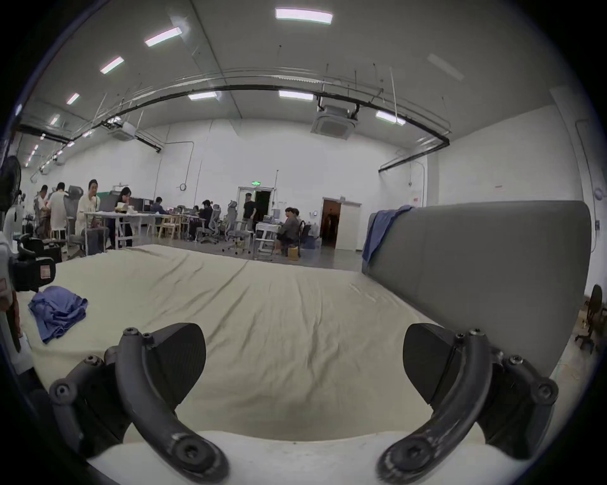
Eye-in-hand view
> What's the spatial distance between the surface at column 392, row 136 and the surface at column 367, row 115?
172 centimetres
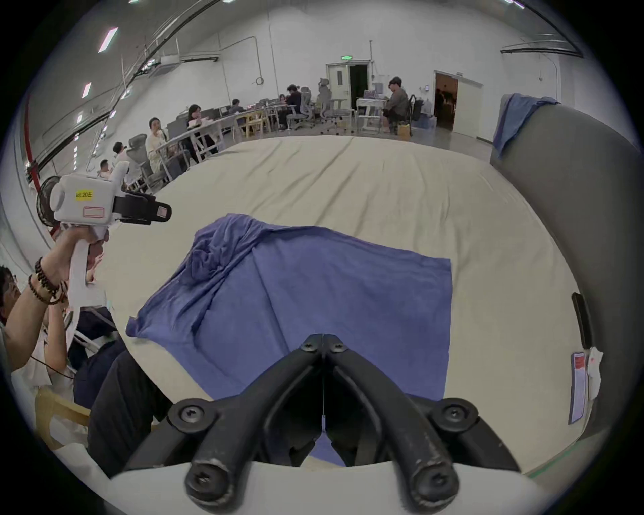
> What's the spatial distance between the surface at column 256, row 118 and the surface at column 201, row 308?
573 centimetres
